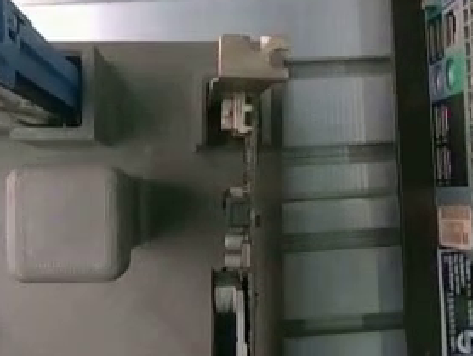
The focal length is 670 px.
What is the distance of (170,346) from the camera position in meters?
0.30

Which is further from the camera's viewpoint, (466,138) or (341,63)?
(341,63)

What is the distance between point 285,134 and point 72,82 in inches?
4.02

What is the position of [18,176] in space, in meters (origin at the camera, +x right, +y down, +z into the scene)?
(-0.054, 0.000, 0.164)

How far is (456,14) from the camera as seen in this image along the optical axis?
26.1 cm

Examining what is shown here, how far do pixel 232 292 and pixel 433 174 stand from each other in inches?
4.54

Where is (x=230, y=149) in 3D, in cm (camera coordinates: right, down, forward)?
(-0.3, -1.3, 30.4)

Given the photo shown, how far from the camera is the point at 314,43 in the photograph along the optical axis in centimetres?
31.4

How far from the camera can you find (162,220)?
0.999 feet

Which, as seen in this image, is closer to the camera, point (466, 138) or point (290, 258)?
point (466, 138)

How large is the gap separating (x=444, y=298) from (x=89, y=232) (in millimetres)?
189

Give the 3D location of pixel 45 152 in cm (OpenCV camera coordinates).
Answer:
(-8.5, -1.1, 30.0)

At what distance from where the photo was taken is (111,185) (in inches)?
6.49

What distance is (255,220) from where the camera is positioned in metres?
0.23

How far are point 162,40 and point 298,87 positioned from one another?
0.07 metres

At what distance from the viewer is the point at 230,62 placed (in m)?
0.18

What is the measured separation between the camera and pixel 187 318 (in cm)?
30.4

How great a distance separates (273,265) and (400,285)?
0.06m

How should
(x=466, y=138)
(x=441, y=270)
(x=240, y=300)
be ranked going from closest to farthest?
(x=240, y=300), (x=466, y=138), (x=441, y=270)

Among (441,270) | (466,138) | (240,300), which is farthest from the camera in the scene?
(441,270)

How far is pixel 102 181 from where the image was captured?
0.540ft

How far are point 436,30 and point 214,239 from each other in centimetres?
13.2
